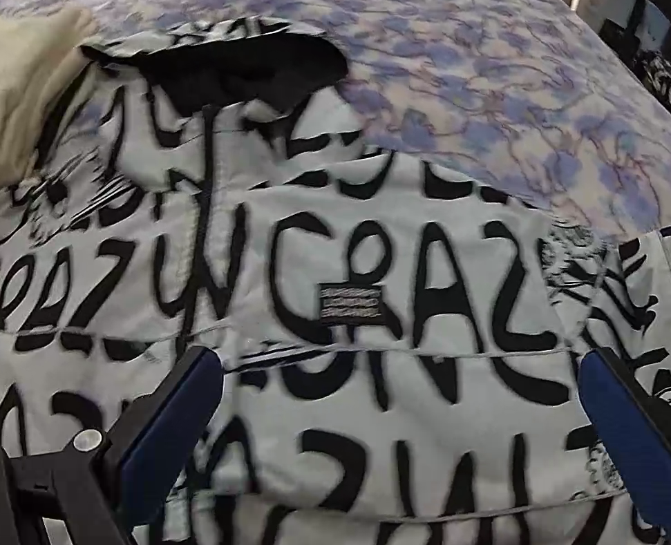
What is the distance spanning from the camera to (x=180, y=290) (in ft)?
0.960

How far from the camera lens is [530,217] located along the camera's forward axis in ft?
1.076

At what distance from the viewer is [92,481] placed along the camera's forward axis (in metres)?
0.061

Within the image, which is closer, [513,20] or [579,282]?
[579,282]

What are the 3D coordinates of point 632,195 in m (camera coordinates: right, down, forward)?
(0.293, -0.072, 0.343)

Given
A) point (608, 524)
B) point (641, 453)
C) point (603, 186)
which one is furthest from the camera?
point (603, 186)

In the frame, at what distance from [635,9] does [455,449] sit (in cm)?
112.9

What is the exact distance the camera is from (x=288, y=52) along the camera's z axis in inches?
16.12

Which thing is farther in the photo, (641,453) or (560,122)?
(560,122)

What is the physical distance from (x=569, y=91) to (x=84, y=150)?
21.83 inches

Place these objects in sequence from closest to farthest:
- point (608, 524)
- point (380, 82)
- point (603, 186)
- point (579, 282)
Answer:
point (608, 524)
point (579, 282)
point (603, 186)
point (380, 82)

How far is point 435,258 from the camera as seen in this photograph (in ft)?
1.020

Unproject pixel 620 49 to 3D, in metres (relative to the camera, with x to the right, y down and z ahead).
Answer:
(0.722, -0.568, 0.802)

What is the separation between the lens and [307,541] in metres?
0.193

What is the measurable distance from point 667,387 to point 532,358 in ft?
0.339

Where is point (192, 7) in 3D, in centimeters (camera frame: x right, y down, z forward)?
(-22.9, -38.3, 52.1)

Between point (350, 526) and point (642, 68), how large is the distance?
1.052 metres

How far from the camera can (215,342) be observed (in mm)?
258

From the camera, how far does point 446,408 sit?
0.240 m

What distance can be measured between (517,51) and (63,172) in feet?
1.812

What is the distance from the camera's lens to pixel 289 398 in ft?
0.812

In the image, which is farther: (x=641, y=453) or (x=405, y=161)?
(x=405, y=161)

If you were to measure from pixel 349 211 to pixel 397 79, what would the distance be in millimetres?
201
